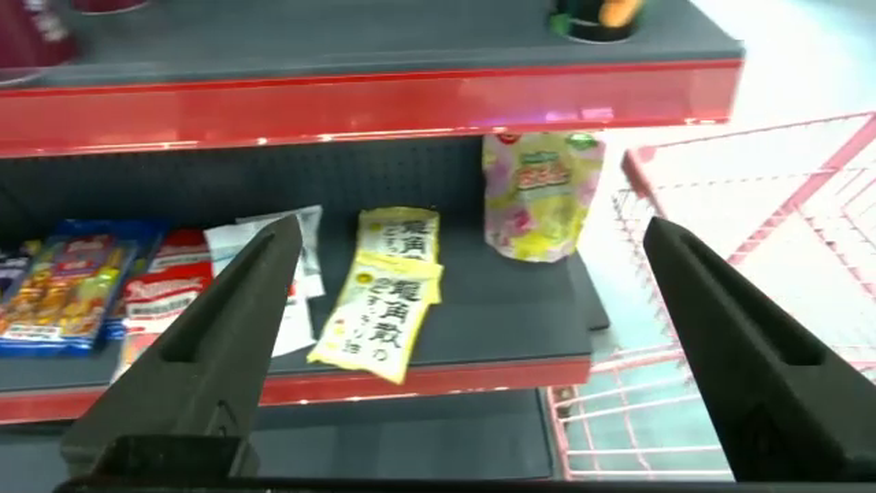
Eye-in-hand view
Input: Tell me if the yellow packet at (x=390, y=286) would slide into a 2 in opening without touching the sides.
(a) Yes
(b) No
Output: b
Input: From where this photo was taken, how far away is the yellow packet at (x=390, y=286)?
(a) 26 in
(b) 17 in
Output: a
Input: Depth of the maroon can at (x=37, y=45) from the viewer?
(a) 27 in
(b) 17 in
(c) 43 in
(d) 11 in
Output: d
